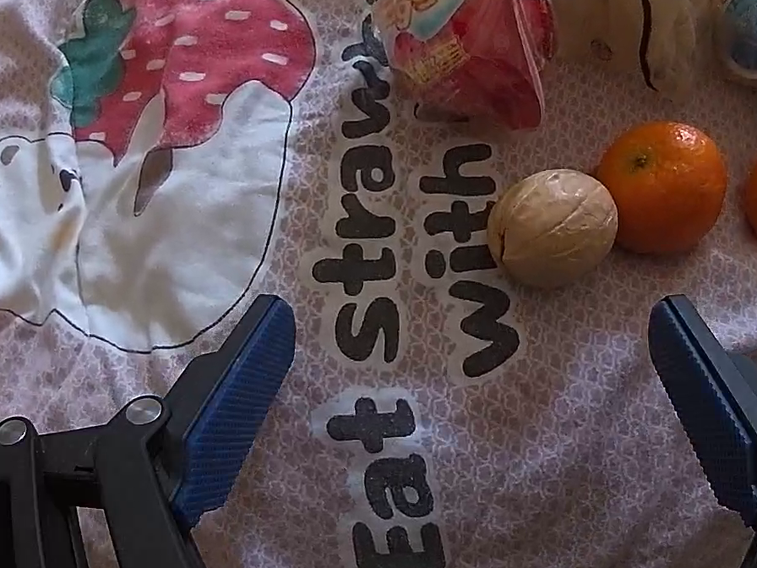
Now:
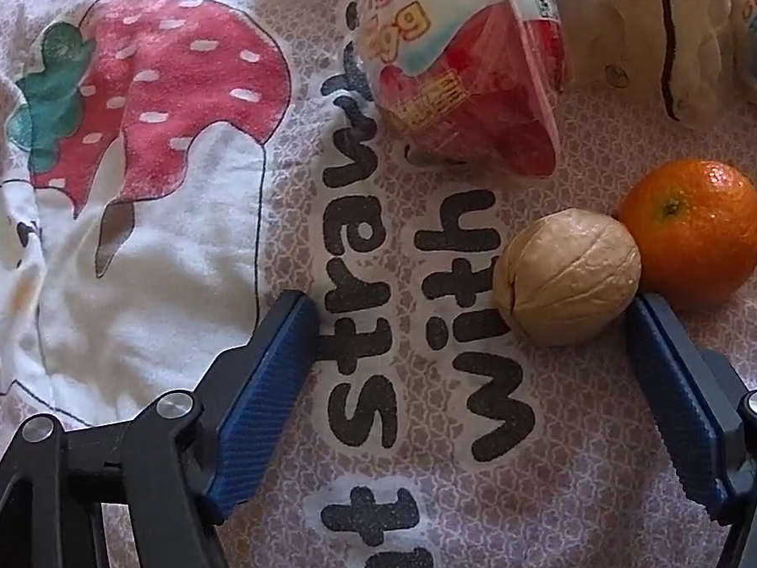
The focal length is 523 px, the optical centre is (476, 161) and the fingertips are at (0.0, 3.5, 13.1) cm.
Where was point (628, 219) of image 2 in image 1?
[605, 174]
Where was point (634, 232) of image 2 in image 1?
[611, 190]
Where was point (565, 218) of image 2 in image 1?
[552, 180]
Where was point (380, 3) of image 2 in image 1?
out of view
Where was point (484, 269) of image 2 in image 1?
[480, 211]
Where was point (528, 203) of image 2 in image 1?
[520, 158]
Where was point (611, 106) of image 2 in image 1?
[597, 77]
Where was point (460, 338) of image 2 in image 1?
[455, 269]
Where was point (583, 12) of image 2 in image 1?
out of view
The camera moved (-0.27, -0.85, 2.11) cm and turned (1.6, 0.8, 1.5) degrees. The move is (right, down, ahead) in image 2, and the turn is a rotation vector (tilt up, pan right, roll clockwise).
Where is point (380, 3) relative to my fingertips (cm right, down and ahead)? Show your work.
Match in image 1: out of view, so can't triangulate
Depth ≈ 11.6 cm
Right of the camera ≈ -2.2 cm
Down from the camera ≈ -3.7 cm
From the fingertips = (right, down, depth) - fingertips = (-2.2, -3.7, 11.6) - (0.0, 3.5, 13.1) = (-2.2, -7.2, -1.5) cm
Between the fingers? no
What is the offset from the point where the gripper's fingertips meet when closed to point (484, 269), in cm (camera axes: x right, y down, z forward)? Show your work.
Match in image 1: (480, 211)
Lens distortion: small
Without the rotation = (480, 211) rotated by (-1.6, -0.8, -1.5) degrees = (474, 226)
Disparity in y = 226 - 269 = -43 px
Pixels from centre = 226 - 161 = 65 px
Depth = (focal length * move down - pixels from centre * move ahead) / disparity = (523 * (-0.85) - 65 * 2.11) / (-43) = (-444.55 - 137.15) / (-43) = -581.7 / (-43) = 13.5 cm
Right of the camera = (x - centre x) * depth / focal length = (484 - 476) * 13.5 / 523 = 0.2 cm
Down from the camera = (y - centre y) * depth / focal length = (269 - 161) * 13.5 / 523 = 2.8 cm
From the fingertips = (right, down, depth) - fingertips = (0.2, 2.8, 13.5) - (0.0, 3.5, 13.1) = (0.2, -0.7, 0.4) cm
Between the fingers? maybe
